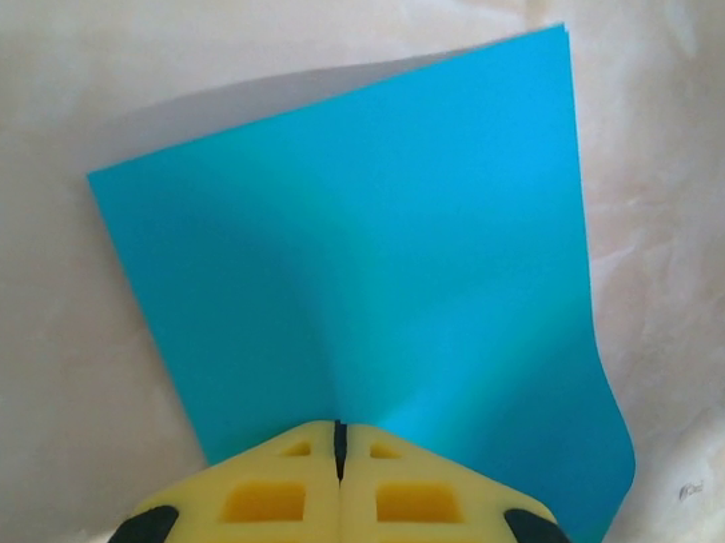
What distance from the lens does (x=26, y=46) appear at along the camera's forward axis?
0.07m

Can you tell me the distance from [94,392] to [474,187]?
79 millimetres

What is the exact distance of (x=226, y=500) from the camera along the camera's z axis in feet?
0.22

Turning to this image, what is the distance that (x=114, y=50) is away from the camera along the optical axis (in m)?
0.07

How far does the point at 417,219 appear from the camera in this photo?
0.10 metres

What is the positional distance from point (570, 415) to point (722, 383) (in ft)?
0.24

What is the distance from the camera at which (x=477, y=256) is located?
4.42 inches

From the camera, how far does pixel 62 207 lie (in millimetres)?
72

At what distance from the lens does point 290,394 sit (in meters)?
0.10

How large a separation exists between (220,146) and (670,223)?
0.12 metres

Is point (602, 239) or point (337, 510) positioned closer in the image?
point (337, 510)

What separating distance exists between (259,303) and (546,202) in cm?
6.8

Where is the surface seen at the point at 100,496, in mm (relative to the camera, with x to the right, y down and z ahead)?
(-43, 37, 85)

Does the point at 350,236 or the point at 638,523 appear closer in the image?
the point at 350,236

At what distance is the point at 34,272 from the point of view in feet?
0.24

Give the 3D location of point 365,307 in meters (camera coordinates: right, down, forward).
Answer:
(0.000, 0.007, 0.101)

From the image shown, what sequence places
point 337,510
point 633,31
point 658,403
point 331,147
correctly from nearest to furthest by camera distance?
1. point 337,510
2. point 331,147
3. point 633,31
4. point 658,403
